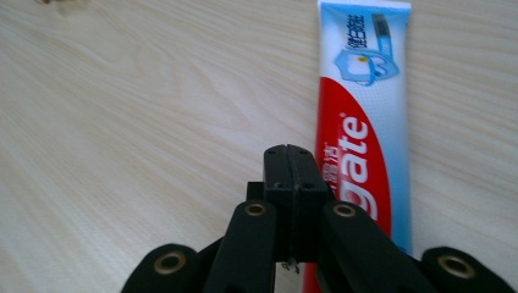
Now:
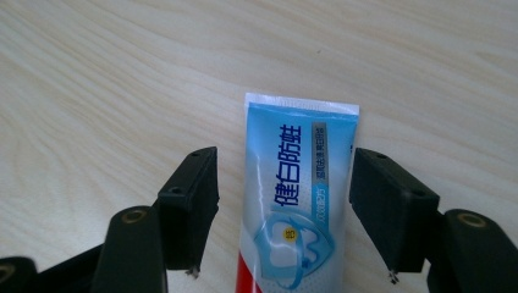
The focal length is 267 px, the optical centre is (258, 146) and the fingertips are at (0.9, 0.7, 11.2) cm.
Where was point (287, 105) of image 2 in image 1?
[352, 4]
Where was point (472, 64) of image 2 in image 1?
out of view
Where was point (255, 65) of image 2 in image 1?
out of view
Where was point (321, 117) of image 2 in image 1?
[380, 10]
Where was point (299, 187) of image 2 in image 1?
[366, 40]
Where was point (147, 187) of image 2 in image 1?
[239, 68]
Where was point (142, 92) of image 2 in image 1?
[233, 12]
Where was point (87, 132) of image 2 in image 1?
[190, 37]
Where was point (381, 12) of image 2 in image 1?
out of view
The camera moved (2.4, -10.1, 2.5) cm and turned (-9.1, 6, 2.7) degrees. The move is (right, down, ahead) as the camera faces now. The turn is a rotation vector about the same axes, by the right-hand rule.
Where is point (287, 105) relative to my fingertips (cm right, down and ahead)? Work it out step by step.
In image 1: (352, 4)
Lens distortion: small
With the camera's turn undone = (352, 4) rotated by (9.1, -6, -2.7) degrees = (321, -54)
Shift in y = -54 - 105 = -159 px
Pixels from centre = -54 - 146 = -200 px
Depth = (focal length × move down - pixels from centre × move ahead) / shift = (267 × (-10.1) - (-200) × 2.5) / (-159) = (-2696.7 - (-500)) / (-159) = -2196.7 / (-159) = 13.8 cm
Right of the camera = (x - centre x) × depth / focal length = (287 - 258) × 13.8 / 267 = 1.5 cm
Down from the camera = (y - centre y) × depth / focal length = (105 - 146) × 13.8 / 267 = -2.1 cm
From the fingertips = (right, down, depth) - fingertips = (1.5, -2.1, 13.8) - (0.9, 0.7, 11.2) = (0.6, -2.8, 2.6) cm
Between the fingers? no
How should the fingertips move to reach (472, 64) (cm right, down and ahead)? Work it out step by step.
In image 1: out of view, so can't triangulate
Estimated depth ≈ 14.5 cm
Right of the camera ≈ 11.8 cm
Down from the camera ≈ -4.5 cm
From the fingertips = (right, down, depth) - fingertips = (11.8, -4.5, 14.5) - (0.9, 0.7, 11.2) = (10.9, -5.2, 3.3) cm
Between the fingers? no
